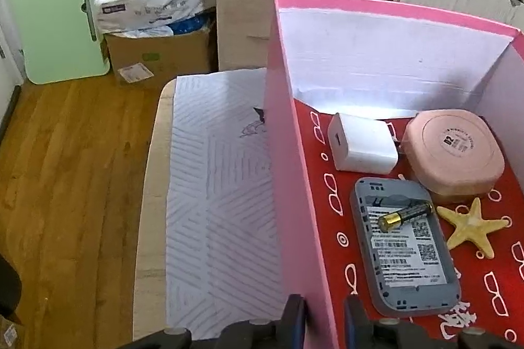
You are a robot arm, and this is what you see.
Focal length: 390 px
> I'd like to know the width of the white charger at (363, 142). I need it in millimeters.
49 millimeters
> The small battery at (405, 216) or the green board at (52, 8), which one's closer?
the small battery
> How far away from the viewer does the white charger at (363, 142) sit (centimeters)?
27.5 centimeters
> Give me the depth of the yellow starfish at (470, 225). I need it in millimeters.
268 millimeters
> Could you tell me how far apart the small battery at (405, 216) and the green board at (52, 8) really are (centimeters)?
143.6 centimeters
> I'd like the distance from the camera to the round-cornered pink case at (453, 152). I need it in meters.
0.281 meters
